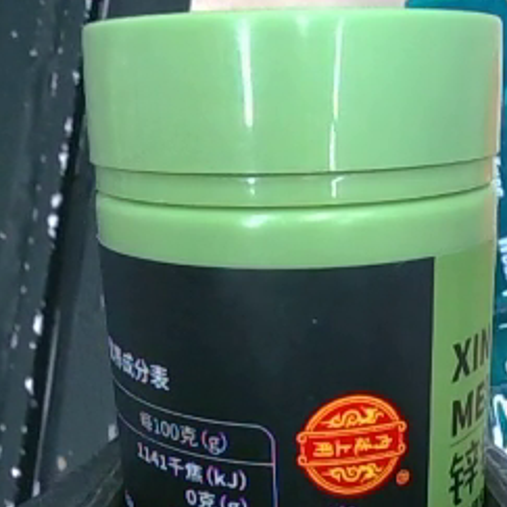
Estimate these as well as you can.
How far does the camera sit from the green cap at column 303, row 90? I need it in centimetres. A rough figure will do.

8 cm.

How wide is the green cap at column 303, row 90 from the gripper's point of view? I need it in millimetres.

15 mm.

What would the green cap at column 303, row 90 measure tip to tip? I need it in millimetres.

45 mm.

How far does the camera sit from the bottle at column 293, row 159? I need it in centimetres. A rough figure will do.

8 cm.

